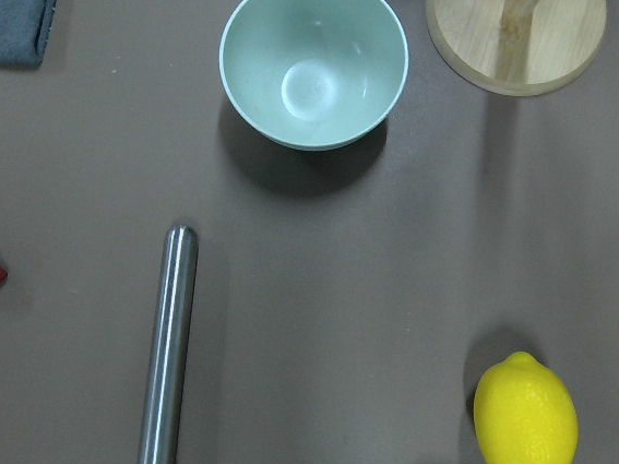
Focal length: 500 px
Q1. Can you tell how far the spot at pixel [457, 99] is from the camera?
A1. 410 mm

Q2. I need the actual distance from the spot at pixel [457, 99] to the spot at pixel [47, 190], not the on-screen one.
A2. 336 mm

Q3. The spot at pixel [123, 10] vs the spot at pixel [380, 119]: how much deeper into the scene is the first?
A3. 80 mm

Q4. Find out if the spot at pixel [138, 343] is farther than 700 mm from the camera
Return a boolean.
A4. false

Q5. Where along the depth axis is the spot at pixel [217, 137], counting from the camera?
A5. 407 mm

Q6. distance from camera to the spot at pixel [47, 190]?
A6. 403 mm

